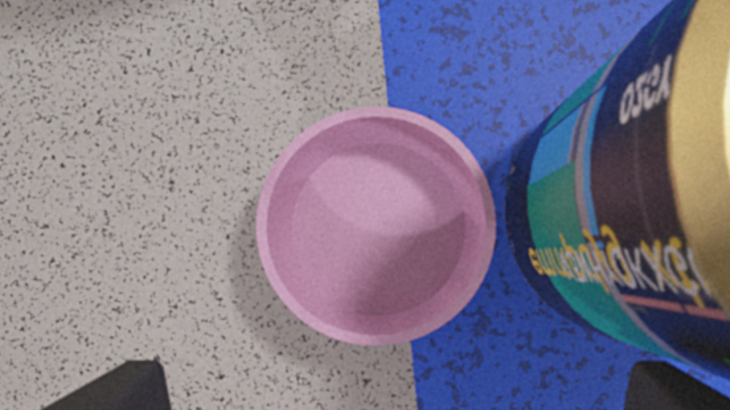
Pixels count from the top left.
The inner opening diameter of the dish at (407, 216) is 6 cm.
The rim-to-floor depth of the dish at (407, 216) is 2 cm.
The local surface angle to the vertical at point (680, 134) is 45°.
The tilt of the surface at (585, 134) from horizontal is 90°.
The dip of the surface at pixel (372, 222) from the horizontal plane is 0°.
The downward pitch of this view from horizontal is 84°.
